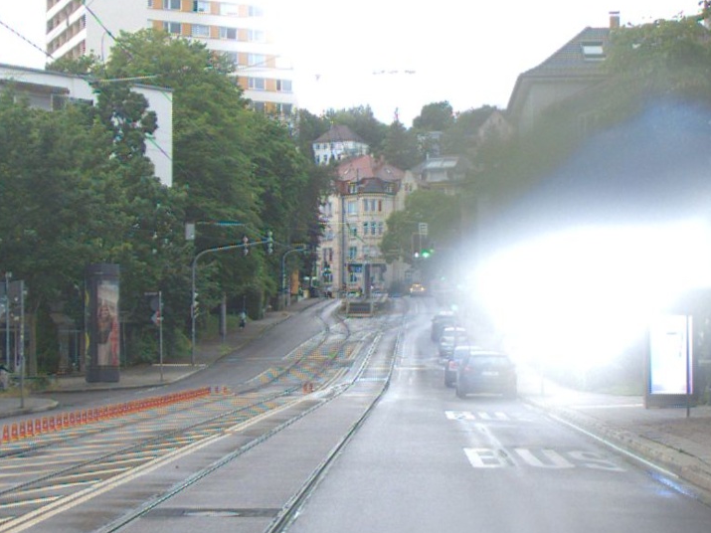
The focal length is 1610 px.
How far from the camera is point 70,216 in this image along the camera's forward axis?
58564mm

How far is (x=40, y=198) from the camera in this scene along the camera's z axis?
5887 cm

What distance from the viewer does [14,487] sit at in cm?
1885

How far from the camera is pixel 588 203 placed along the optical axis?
77424 mm

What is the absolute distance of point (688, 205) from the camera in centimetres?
2943

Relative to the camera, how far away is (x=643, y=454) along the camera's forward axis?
2352 centimetres

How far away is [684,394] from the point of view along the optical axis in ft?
117

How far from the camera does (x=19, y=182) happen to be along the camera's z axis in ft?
199

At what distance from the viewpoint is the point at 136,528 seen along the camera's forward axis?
13978 mm
